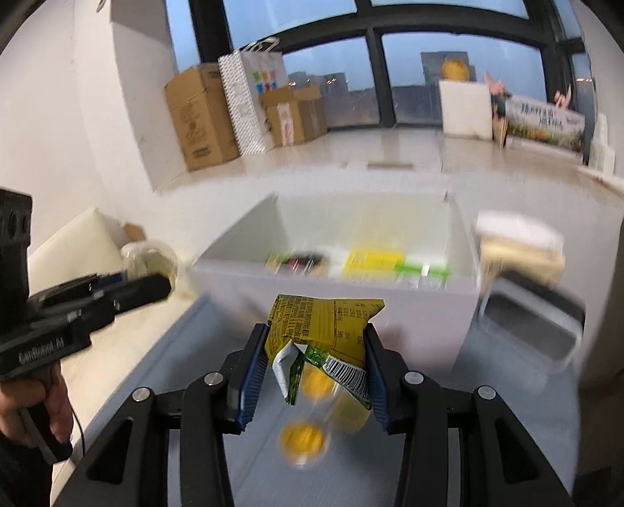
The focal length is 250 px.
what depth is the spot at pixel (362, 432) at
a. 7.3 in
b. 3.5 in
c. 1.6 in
a
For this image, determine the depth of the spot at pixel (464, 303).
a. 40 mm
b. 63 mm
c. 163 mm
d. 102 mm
c
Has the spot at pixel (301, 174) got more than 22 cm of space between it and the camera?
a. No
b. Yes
b
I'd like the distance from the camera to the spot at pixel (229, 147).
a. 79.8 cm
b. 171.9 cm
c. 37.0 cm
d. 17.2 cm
a
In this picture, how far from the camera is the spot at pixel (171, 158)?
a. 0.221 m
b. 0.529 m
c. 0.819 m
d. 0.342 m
c
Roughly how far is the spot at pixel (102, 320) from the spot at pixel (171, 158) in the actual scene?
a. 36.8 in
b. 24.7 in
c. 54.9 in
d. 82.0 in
a
